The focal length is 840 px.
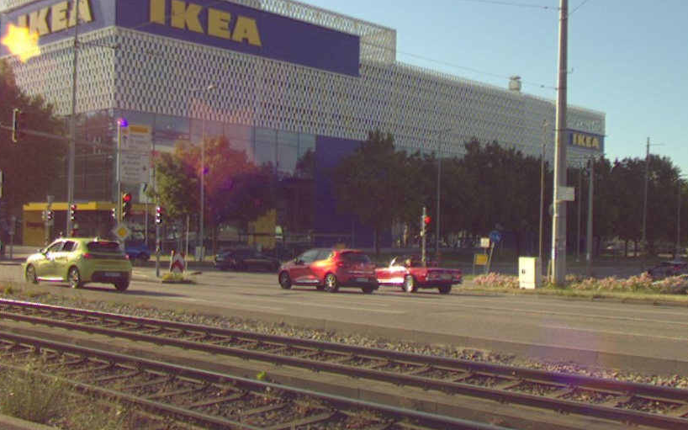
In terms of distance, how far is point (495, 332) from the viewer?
13.6 meters

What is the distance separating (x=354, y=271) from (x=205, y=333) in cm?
1317

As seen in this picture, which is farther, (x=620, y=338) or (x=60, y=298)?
(x=60, y=298)

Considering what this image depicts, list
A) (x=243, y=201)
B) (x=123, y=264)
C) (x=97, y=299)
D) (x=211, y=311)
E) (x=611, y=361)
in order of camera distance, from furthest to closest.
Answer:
(x=243, y=201) > (x=123, y=264) > (x=97, y=299) > (x=211, y=311) > (x=611, y=361)

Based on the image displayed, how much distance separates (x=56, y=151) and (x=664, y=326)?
223 feet

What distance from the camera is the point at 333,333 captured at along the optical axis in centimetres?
1398

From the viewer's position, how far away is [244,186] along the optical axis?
7720cm

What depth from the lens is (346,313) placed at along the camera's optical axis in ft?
54.2

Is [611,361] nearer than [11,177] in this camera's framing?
Yes

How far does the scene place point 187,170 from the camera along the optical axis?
7583 cm

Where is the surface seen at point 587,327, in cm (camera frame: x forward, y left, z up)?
(1482, -416, -190)

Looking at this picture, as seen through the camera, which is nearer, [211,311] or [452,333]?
[452,333]

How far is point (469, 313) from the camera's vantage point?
56.8ft

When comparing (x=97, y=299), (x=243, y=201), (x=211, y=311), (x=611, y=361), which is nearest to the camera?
(x=611, y=361)

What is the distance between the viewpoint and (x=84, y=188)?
3972 cm

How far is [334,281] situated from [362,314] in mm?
10558

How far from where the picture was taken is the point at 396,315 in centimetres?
1648

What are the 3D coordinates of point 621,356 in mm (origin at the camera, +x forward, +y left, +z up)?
(10962, -3510, -1750)

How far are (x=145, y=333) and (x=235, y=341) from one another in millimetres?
1420

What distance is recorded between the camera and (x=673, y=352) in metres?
11.7

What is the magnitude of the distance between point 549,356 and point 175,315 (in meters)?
7.72

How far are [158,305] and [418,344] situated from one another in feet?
23.2

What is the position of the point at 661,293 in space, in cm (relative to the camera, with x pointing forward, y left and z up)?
(2595, -947, -229)
